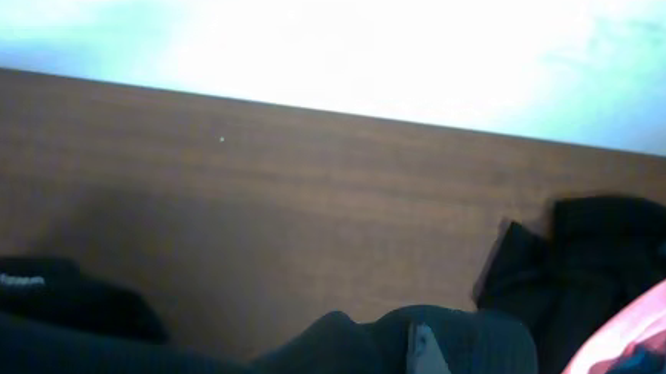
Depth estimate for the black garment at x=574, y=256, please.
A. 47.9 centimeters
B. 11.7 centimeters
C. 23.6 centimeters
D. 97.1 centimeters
A
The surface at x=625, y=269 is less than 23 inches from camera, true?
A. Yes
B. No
A
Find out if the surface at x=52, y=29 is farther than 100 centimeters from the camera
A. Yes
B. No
B
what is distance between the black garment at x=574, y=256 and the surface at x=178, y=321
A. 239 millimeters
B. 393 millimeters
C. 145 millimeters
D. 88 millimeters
B
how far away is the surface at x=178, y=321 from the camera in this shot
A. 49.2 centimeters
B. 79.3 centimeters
A
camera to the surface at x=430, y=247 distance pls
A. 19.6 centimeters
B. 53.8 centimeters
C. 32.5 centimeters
B
